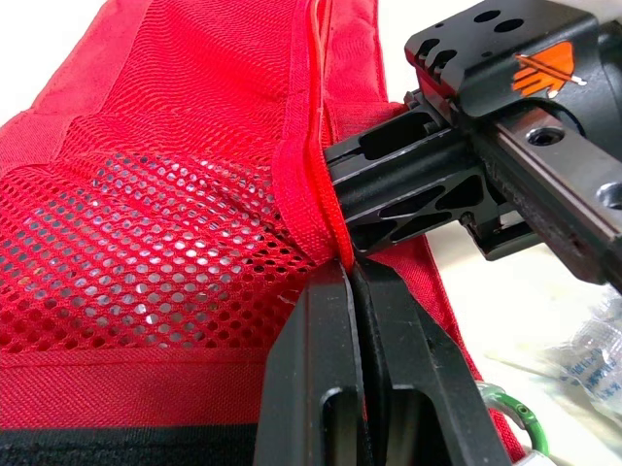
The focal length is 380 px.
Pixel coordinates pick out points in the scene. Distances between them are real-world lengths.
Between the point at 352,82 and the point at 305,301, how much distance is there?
14.8 centimetres

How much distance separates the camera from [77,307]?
0.104 metres

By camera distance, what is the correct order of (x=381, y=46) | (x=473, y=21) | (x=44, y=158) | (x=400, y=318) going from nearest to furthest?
(x=400, y=318) < (x=473, y=21) < (x=44, y=158) < (x=381, y=46)

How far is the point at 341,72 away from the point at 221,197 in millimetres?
111

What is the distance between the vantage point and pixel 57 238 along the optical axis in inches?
4.60

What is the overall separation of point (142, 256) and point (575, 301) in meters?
0.148

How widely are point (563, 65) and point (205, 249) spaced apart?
0.326 ft

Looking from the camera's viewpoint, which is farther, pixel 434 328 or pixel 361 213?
pixel 361 213

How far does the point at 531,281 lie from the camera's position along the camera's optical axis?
0.140m

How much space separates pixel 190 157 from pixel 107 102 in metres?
0.071

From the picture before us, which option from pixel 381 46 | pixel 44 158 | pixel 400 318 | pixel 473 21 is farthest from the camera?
pixel 381 46

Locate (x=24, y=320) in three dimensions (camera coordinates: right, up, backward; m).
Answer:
(-0.078, -0.024, -0.103)

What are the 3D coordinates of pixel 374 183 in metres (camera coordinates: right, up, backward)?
(0.018, 0.014, -0.109)

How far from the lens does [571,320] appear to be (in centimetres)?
13.4

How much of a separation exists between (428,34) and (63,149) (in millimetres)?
143

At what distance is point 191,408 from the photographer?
3.65 inches

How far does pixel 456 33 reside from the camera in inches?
3.99

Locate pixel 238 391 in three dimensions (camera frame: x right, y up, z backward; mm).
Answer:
(-18, -40, -95)

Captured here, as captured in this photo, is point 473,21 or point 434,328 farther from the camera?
point 473,21

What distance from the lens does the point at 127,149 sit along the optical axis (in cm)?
14.2

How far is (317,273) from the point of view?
82 mm

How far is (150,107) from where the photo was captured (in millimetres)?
172

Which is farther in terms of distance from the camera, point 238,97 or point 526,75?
point 238,97
